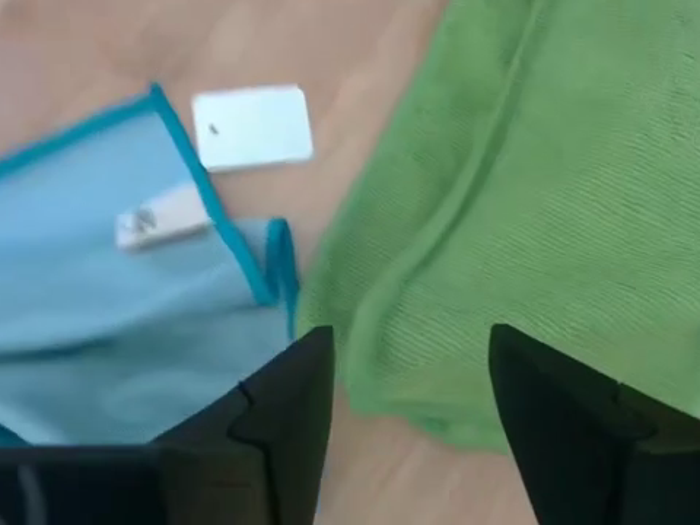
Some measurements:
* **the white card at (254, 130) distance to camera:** 21.4 cm.
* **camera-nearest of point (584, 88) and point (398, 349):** Point (398, 349).
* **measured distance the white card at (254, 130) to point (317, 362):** 15.4 cm.
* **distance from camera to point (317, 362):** 8.5 cm.
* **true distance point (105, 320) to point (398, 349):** 10.4 cm.
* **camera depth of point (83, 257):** 18.3 cm.
